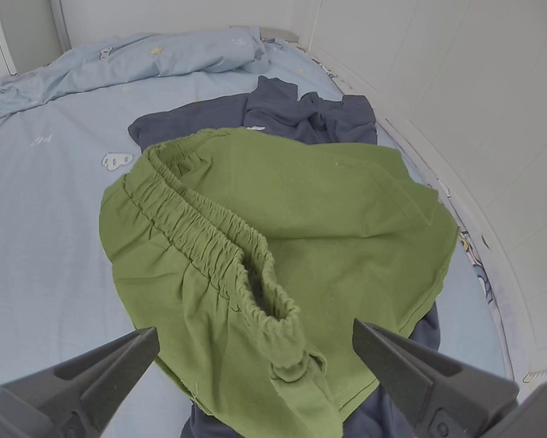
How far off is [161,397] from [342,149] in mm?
309

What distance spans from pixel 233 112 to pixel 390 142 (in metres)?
0.322

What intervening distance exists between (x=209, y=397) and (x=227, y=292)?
65mm

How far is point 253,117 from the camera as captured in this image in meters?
0.323

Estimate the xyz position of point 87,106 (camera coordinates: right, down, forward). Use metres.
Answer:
(-0.401, -0.256, 0.322)

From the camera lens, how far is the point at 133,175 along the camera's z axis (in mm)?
157

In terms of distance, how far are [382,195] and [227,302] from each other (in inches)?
6.92

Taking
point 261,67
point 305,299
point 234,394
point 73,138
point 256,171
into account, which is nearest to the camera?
point 234,394

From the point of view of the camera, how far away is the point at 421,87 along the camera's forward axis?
35.0 centimetres

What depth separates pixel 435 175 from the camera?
0.349 meters

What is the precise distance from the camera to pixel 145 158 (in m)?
0.163

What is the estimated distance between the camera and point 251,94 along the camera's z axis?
1.265 feet

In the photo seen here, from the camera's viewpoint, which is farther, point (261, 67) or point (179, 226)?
point (261, 67)

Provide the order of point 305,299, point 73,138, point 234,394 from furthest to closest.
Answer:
point 73,138 > point 305,299 > point 234,394

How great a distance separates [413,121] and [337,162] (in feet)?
1.126

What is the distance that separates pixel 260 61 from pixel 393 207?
0.532m

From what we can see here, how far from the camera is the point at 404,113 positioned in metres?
0.415

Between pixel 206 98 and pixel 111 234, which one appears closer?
pixel 111 234

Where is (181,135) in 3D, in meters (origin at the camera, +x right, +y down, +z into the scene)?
(-0.133, -0.125, 0.278)

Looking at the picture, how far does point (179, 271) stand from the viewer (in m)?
0.133

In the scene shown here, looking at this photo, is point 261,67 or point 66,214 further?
point 261,67

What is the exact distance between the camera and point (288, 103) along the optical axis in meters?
0.366

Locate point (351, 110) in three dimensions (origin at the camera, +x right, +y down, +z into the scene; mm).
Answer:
(159, -216, 385)
